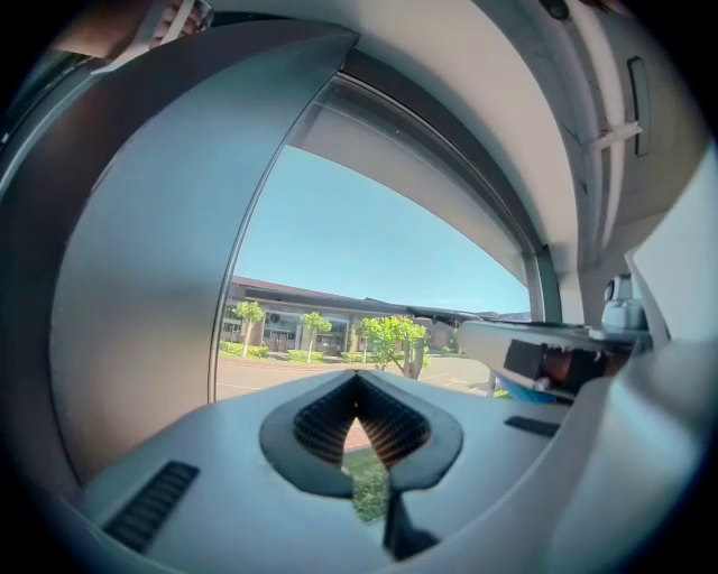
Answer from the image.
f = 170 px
Looking at this photo, what's the depth of pixel x=494, y=221?
Options: 781 mm | 486 mm
Answer:
781 mm
How far apart are pixel x=503, y=373 and pixel x=507, y=348 in real space, point to point?
Answer:
17 mm
Pixel x=506, y=372 — depth?
Options: 158 mm | 35 mm | 74 mm
Answer:
74 mm
Need depth of pixel x=283, y=390 from the camera.
Options: 74 mm | 146 mm
Answer:
74 mm
